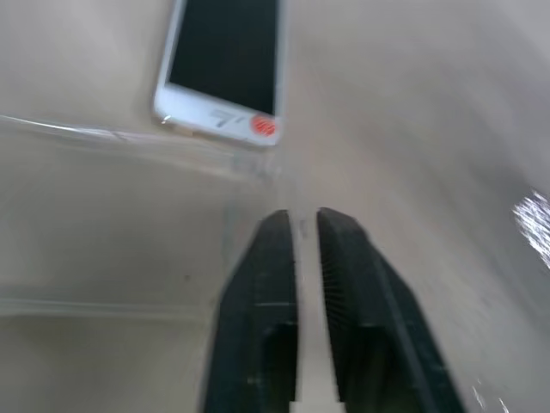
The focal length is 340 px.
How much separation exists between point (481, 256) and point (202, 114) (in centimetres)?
16.3

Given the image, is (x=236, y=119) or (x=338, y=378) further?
(x=236, y=119)

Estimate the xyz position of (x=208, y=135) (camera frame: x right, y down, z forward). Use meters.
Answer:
(-0.027, -0.029, 0.137)

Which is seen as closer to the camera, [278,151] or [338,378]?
[338,378]

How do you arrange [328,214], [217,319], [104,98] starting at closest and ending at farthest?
1. [217,319]
2. [328,214]
3. [104,98]

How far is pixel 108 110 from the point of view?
0.12 m

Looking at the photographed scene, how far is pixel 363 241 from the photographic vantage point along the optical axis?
0.246 feet

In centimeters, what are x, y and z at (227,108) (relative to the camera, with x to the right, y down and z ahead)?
(-2.0, -4.1, 14.2)

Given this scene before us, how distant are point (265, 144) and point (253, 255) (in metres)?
0.08

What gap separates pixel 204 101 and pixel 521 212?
0.20m

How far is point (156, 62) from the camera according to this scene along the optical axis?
141 mm

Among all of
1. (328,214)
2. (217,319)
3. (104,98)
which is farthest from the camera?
(104,98)

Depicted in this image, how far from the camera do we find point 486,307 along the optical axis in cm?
17.2

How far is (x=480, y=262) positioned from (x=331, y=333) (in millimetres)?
148

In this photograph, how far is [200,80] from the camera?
0.462 feet

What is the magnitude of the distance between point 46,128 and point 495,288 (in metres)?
0.22

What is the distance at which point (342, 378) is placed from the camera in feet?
0.22

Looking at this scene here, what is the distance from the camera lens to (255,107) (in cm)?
14.8

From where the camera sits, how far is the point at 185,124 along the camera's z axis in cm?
13.2

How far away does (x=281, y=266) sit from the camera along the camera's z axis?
70mm

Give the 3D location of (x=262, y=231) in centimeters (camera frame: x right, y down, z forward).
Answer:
(-0.3, 0.6, 8.1)

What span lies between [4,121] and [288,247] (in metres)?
0.10

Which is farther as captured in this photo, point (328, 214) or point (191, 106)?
point (191, 106)
